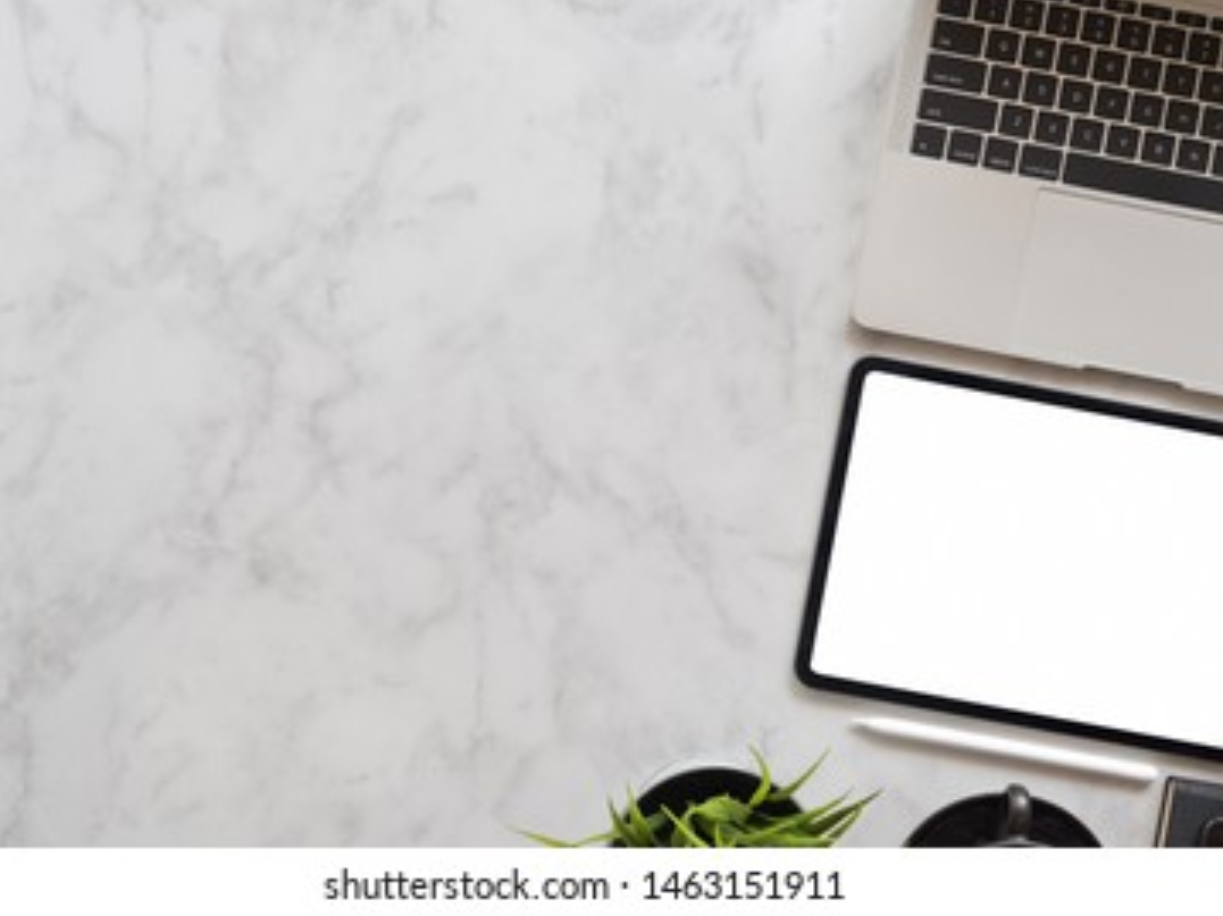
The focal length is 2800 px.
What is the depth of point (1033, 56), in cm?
148.1
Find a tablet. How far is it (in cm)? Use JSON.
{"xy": [1050, 560], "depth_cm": 150.2}
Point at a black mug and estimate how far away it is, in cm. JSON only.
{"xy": [1003, 825], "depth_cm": 144.1}
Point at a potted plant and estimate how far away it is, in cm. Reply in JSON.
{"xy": [723, 812], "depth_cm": 134.5}
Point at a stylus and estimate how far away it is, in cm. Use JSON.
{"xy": [1010, 750], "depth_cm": 150.6}
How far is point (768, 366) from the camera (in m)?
1.512
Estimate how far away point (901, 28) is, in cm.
151.4
